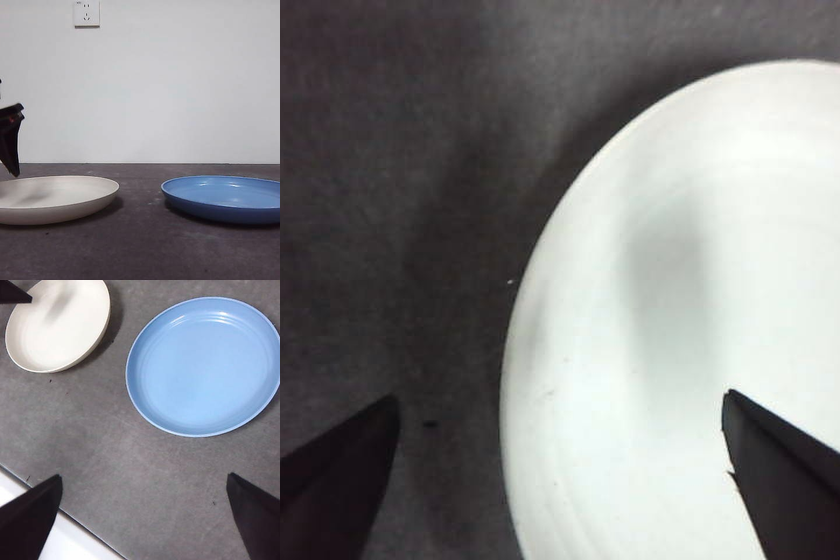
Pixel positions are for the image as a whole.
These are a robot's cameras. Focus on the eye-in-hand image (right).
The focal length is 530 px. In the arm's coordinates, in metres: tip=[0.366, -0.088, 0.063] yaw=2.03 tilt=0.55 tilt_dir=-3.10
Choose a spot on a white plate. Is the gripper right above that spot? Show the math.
White plate: at (729, 292)
Spot straight below the gripper: (547, 400)
Gap right in the picture: about 0.065 m
Gap up in the picture: about 0.032 m
Picture right, in the arm's axes = (cos(yaw), sin(yaw)) = (cos(2.03), sin(2.03)) = (-0.443, 0.896)
Picture up, in the arm's axes = (-sin(yaw), cos(yaw)) = (-0.896, -0.443)
Move = gap right * picture right + gap up * picture up = 0.065 * (-0.443, 0.896) + 0.032 * (-0.896, -0.443) = (-0.057, 0.044) m
Target = tip + move = (0.366, -0.088) + (-0.057, 0.044) = (0.309, -0.044) m
Distance to move = sqrt((-0.057)^2 + 0.044^2) = 0.072 m
Lined up (within 0.02 m)? 0.072 >= 0.02, so no
